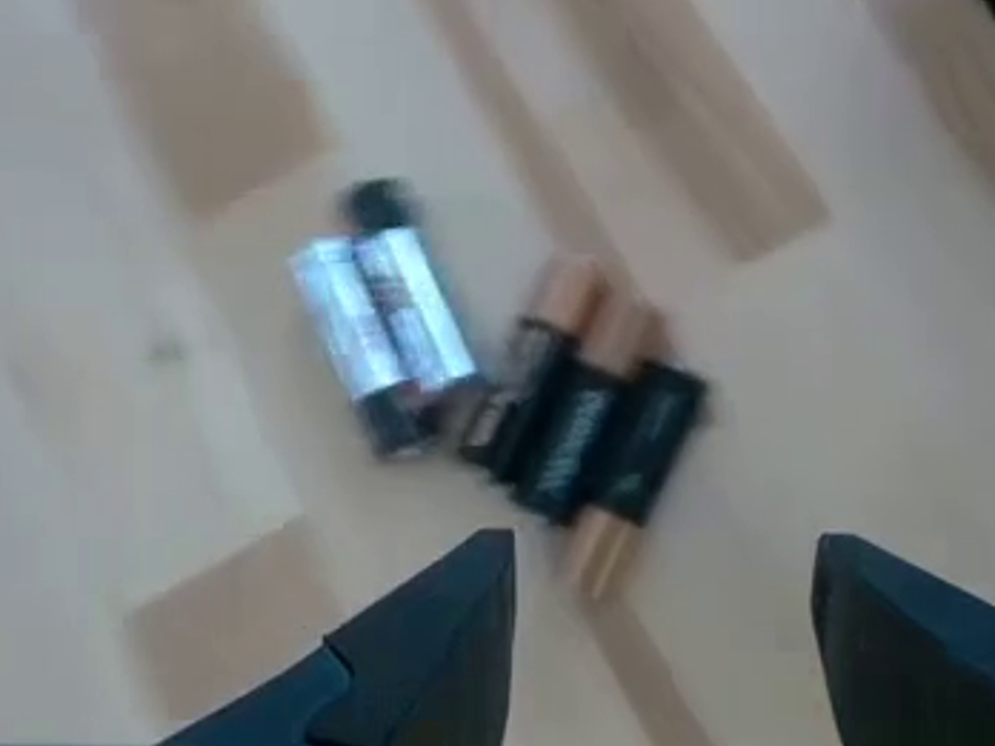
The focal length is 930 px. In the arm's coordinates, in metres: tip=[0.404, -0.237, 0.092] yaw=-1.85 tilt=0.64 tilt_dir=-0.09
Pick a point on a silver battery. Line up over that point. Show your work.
Silver battery: pixel (393, 258)
Spot straight below the gripper: (699, 624)
Offset right in the picture ≈ -0.060 m
Offset up in the picture ≈ 0.073 m
Picture right, in the arm's axes = (cos(yaw), sin(yaw)) = (cos(-1.85), sin(-1.85)) = (-0.276, -0.961)
Picture up, in the arm's axes = (-sin(yaw), cos(yaw)) = (0.961, -0.276)
Move = offset right × picture right + offset up × picture up = -0.060 × (-0.276, -0.961) + 0.073 × (0.961, -0.276) = (0.087, 0.038) m
New position = tip + move = (0.404, -0.237) + (0.087, 0.038) = (0.491, -0.199) m
Distance to move = √(0.087² + 0.038²) = 0.095 m
Already lined up (within 0.02 m)? 0.095 ≥ 0.02, so no
